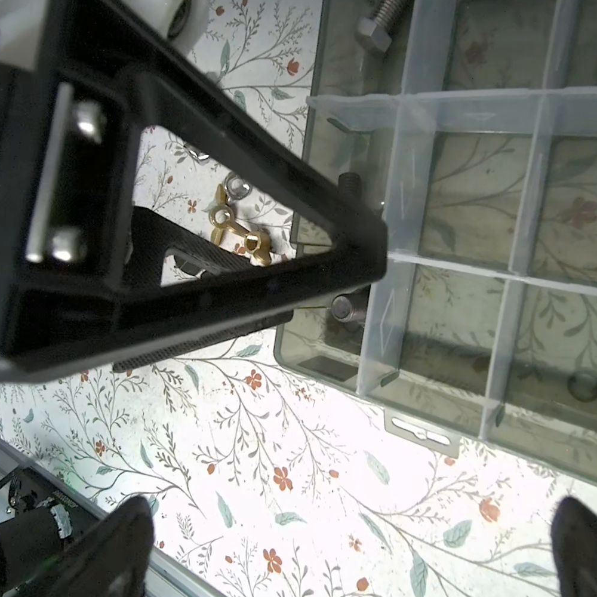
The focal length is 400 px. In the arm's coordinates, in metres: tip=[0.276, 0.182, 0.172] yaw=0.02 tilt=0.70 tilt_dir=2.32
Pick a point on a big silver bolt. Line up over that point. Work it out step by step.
Big silver bolt: at (375, 25)
Going straight down, the gripper lands at: (484, 390)
Offset right in the image ≈ -0.054 m
Offset up in the image ≈ 0.202 m
Image right, in the arm's axes = (cos(yaw), sin(yaw)) = (cos(0.02), sin(0.02)) = (1.000, 0.020)
Image up, in the arm's axes = (-sin(yaw), cos(yaw)) = (-0.020, 1.000)
Move = offset right * image right + offset up * image up = -0.054 * (1.000, 0.020) + 0.202 * (-0.020, 1.000) = (-0.058, 0.201) m
Target = tip + move = (0.276, 0.182) + (-0.058, 0.201) = (0.218, 0.383) m
Distance to move = sqrt((-0.058)^2 + 0.201^2) = 0.209 m
Lined up already (within 0.02 m)? 0.209 >= 0.02, so no
